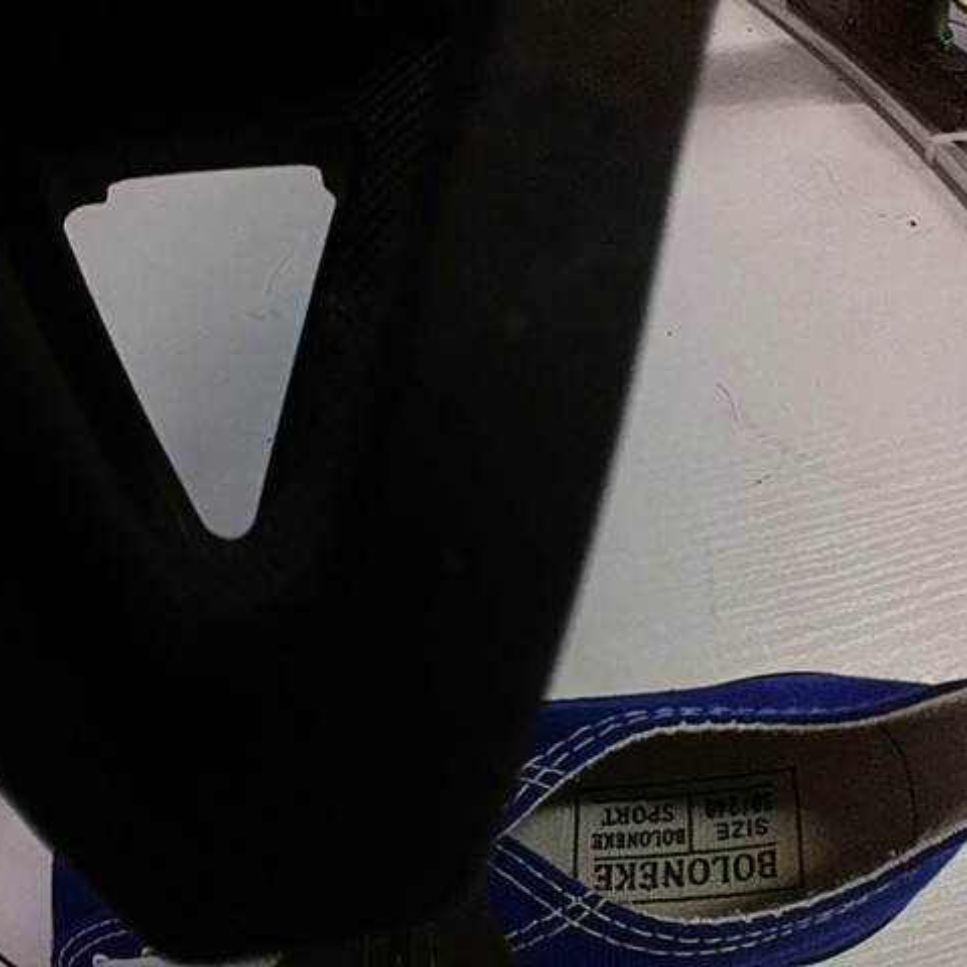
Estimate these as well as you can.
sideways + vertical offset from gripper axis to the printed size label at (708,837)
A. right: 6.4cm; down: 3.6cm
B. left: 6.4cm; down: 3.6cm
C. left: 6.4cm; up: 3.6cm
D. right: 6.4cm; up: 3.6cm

A

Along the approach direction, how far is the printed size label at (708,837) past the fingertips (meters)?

0.015m.

